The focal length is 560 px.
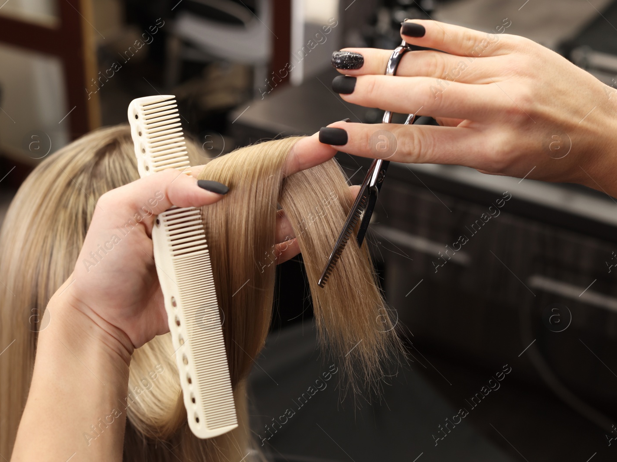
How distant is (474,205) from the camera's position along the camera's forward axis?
129 cm

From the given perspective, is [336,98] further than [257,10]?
No

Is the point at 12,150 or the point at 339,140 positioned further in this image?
the point at 12,150

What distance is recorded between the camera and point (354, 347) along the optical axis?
71 centimetres

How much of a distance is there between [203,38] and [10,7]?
842 millimetres

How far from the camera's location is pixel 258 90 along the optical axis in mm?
2870

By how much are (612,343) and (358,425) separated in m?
0.99

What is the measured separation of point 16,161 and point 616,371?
277cm

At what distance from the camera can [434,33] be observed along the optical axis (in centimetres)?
55

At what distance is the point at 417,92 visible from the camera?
494mm

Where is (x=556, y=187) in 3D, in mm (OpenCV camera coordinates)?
(547, -96, 1242)

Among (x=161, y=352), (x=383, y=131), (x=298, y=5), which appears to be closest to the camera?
(x=383, y=131)

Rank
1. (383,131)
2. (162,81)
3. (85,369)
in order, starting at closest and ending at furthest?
(383,131)
(85,369)
(162,81)

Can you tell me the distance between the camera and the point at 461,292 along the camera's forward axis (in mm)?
1950

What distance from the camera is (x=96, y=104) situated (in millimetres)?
2552

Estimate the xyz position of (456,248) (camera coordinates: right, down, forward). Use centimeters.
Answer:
(36, 4, 138)

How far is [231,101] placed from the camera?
308 centimetres

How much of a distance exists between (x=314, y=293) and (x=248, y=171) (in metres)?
0.17

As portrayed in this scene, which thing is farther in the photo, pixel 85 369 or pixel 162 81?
pixel 162 81

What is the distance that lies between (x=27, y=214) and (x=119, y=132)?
0.19 m

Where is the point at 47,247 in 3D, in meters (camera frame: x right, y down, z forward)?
(-0.39, 0.02, 0.82)

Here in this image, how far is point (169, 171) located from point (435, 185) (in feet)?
2.83

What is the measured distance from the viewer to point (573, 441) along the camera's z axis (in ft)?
5.94
